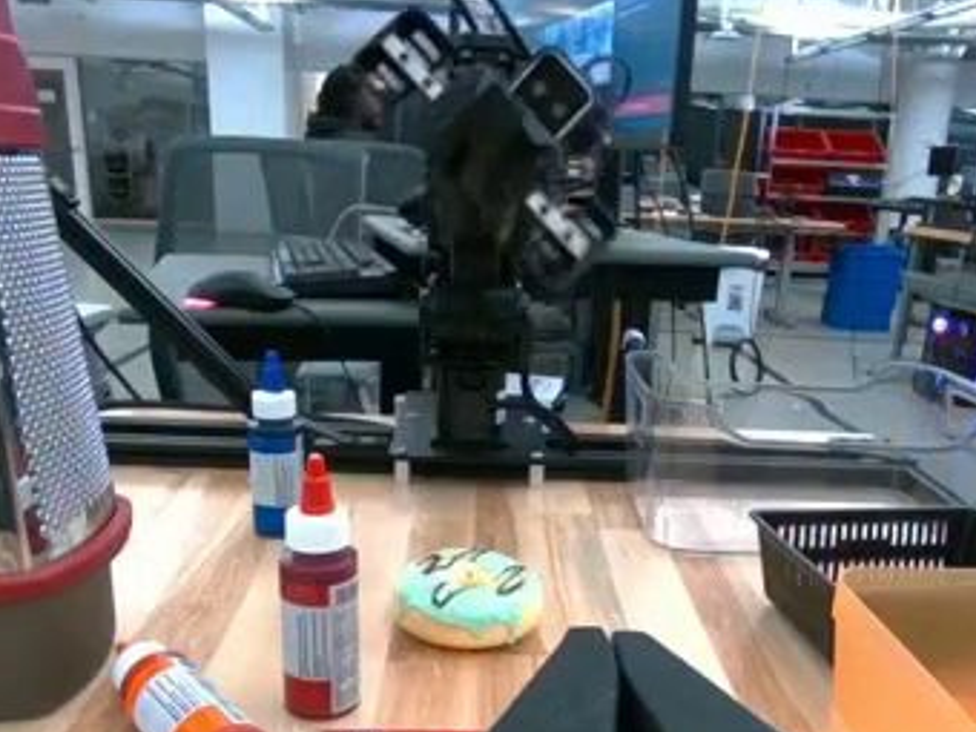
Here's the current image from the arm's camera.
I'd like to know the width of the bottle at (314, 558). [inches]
The bottle at (314, 558): about 1.3in.
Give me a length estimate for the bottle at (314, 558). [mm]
It comes to about 120mm.
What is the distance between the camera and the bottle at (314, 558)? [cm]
Around 39.7cm.
